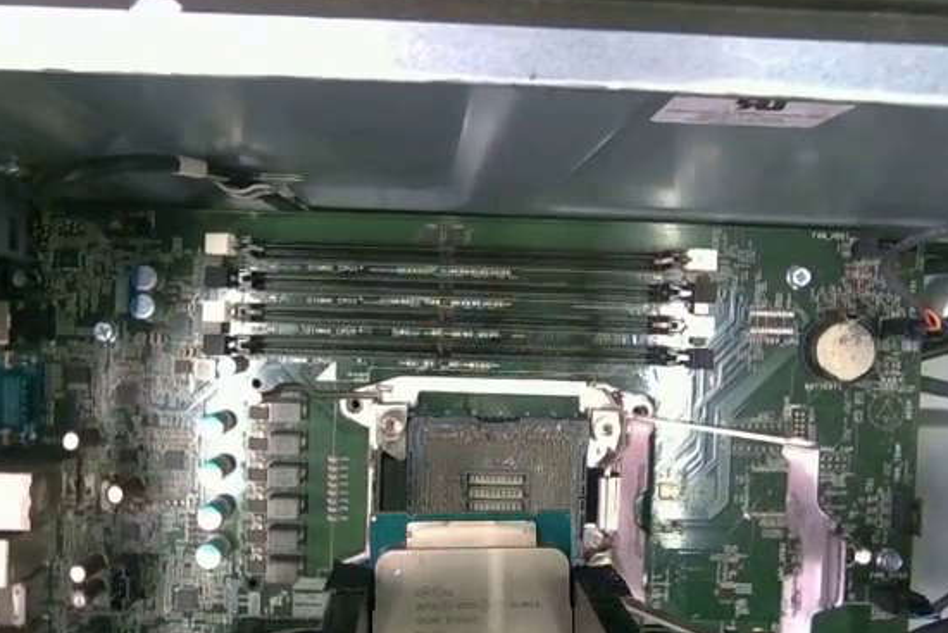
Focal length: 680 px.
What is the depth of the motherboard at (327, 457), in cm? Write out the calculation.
Real size ≈ 29.9 cm
Edge pixels: (0, 457), (914, 457)
Size in pixels = 914 − 0 = 914 px
Distance from the camera = focal length × real size ÷ size in pixels = 680 × 29.9 ÷ 914 = 22.2 cm
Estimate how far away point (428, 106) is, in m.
0.12
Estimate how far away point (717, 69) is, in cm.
7.6
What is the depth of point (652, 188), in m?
0.19
